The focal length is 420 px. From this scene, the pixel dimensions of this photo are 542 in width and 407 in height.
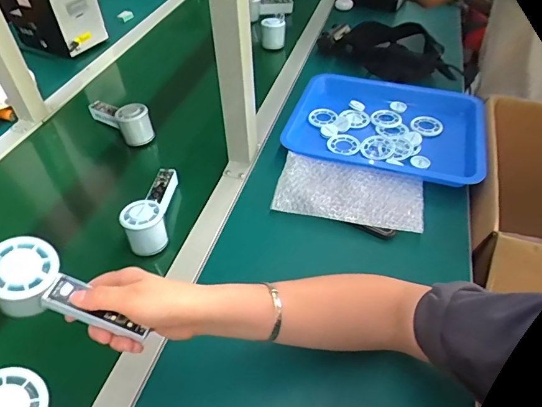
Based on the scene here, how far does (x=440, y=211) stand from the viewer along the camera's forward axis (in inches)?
24.99

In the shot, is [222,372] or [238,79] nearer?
[222,372]

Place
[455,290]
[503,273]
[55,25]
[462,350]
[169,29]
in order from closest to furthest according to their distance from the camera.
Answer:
[462,350] < [455,290] < [503,273] < [55,25] < [169,29]

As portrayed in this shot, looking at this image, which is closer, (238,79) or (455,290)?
(455,290)

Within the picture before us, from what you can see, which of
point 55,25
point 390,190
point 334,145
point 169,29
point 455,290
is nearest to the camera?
point 455,290

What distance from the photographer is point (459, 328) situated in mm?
353

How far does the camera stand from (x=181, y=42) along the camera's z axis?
57.11 inches

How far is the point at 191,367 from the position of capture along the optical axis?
0.444m

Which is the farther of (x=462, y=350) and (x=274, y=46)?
(x=274, y=46)

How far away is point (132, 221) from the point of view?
0.550 m

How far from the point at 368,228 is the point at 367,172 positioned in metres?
0.113

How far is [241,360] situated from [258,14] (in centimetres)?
97.2

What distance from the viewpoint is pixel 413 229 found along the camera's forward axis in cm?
59.2

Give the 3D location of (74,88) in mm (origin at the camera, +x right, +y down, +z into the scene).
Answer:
(-440, -258, 932)

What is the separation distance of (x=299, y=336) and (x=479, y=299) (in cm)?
17.3

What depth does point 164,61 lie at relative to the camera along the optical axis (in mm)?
1587

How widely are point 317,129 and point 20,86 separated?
21.57 inches

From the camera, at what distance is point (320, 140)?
2.499ft

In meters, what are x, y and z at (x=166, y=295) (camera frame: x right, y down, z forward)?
(-0.093, 0.083, 0.372)

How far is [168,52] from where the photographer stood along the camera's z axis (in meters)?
1.548

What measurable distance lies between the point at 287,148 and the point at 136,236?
28.4cm

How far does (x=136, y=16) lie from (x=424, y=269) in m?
1.035

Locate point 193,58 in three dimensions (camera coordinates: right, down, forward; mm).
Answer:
(-271, -506, 1454)
